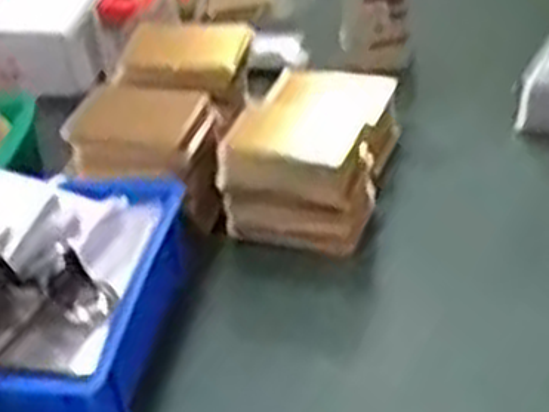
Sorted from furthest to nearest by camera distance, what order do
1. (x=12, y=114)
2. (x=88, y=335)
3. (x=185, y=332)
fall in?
1. (x=12, y=114)
2. (x=185, y=332)
3. (x=88, y=335)

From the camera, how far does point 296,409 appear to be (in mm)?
702

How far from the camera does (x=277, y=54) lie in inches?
38.96

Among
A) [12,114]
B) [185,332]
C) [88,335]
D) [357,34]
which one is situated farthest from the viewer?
[357,34]

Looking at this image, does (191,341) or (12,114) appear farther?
(12,114)

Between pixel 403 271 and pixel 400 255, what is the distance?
1.6 centimetres

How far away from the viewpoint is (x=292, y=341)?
2.468 ft

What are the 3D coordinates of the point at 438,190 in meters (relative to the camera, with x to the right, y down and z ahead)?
(0.121, -0.011, 0.869)

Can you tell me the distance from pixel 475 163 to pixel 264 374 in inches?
10.15

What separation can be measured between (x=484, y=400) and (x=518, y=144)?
262 millimetres

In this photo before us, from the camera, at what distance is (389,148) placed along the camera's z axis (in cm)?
89.5

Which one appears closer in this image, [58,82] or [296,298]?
[296,298]

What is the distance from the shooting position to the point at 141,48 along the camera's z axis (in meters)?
0.889

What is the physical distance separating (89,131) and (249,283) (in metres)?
0.155

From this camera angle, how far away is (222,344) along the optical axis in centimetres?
75.6

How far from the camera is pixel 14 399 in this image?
0.677m

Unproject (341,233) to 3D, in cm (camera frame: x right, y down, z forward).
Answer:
(4.5, 1.9, 80.8)

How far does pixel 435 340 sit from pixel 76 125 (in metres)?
0.293

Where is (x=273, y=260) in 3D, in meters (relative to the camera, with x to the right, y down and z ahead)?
(-0.001, 0.037, 0.820)

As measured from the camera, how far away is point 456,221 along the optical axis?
83.4cm

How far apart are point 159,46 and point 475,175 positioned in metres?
0.256

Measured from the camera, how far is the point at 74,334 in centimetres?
70.1

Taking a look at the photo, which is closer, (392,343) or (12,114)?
(392,343)
